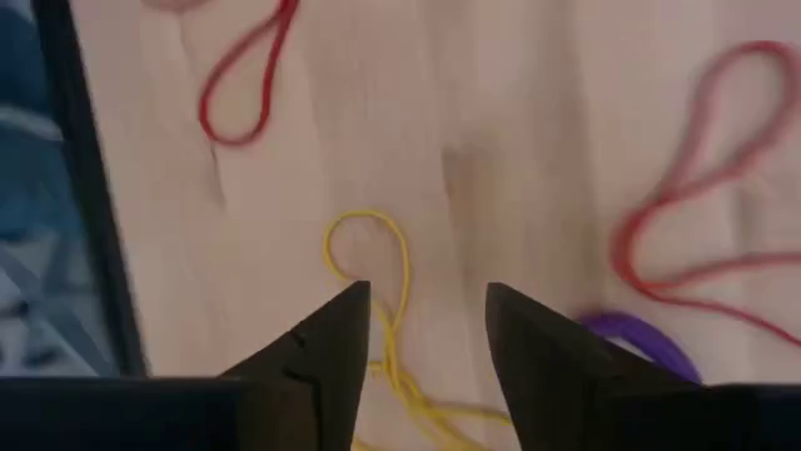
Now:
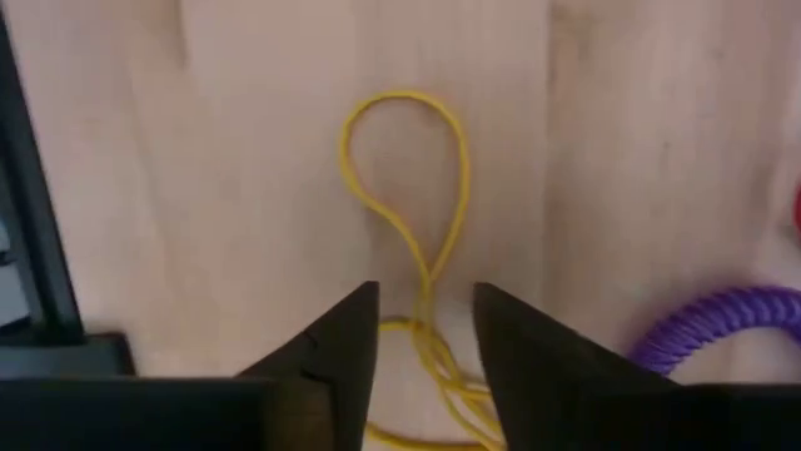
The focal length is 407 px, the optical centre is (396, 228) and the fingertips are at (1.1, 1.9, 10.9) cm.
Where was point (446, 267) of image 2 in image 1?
[402, 321]
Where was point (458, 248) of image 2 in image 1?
[408, 308]
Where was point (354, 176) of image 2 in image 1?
[333, 262]
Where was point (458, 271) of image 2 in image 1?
[410, 323]
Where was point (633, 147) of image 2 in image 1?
[507, 230]
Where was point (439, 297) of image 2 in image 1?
[401, 344]
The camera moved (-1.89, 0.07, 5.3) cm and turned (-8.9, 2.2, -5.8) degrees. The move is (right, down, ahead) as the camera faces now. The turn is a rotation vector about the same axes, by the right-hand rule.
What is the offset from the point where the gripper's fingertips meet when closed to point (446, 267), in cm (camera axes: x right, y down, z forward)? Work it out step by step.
In image 1: (402, 321)
Lens distortion: small
Without the rotation = (402, 321) rotated by (8.9, -2.2, 5.8) degrees = (380, 256)
Disparity in x = 380 − 446 = -66 px
Pixels from centre = 380 − 396 = -16 px
Depth = (focal length × move right − pixels from centre × move ahead) / disparity = (407 × (-1.89) − (-16) × 5.3) / (-66) = (-769.23 − (-84.8)) / (-66) = -684.43 / (-66) = 10.4 cm
Right of the camera = (x − centre x) × depth / focal length = (446 − 396) × 10.4 / 407 = 1.3 cm
Down from the camera = (y − centre y) × depth / focal length = (267 − 228) × 10.4 / 407 = 1.0 cm
From the fingertips = (right, down, depth) − fingertips = (1.3, 1.0, 10.4) − (1.1, 1.9, 10.9) = (0.2, -0.9, -0.5) cm
Would closing now pinch that exact spot? yes
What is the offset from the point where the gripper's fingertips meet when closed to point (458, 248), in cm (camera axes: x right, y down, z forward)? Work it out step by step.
In image 1: (408, 308)
Lens distortion: small
Without the rotation = (408, 308) rotated by (8.9, -2.2, 5.8) degrees = (387, 244)
Disparity in x = 387 − 458 = -71 px
Pixels from centre = 387 − 396 = -9 px
Depth = (focal length × move right − pixels from centre × move ahead) / disparity = (407 × (-1.89) − (-9) × 5.3) / (-71) = (-769.23 − (-47.7)) / (-71) = -721.53 / (-71) = 10.2 cm
Right of the camera = (x − centre x) × depth / focal length = (458 − 396) × 10.2 / 407 = 1.6 cm
Down from the camera = (y − centre y) × depth / focal length = (248 − 228) × 10.2 / 407 = 0.5 cm
From the fingertips = (right, down, depth) − fingertips = (1.6, 0.5, 10.2) − (1.1, 1.9, 10.9) = (0.5, -1.4, -0.7) cm
Would closing now pinch that exact spot? maybe
